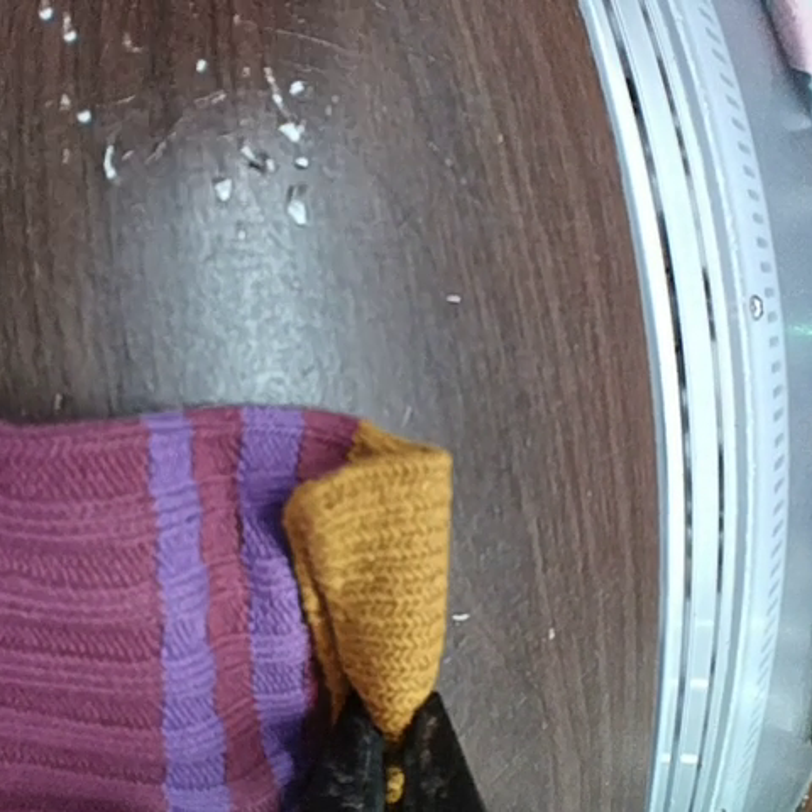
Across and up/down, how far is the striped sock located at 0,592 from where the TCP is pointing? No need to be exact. Before approaching the striped sock located at 0,592, the arm must first move 0.05 metres to the left and 0.05 metres up.
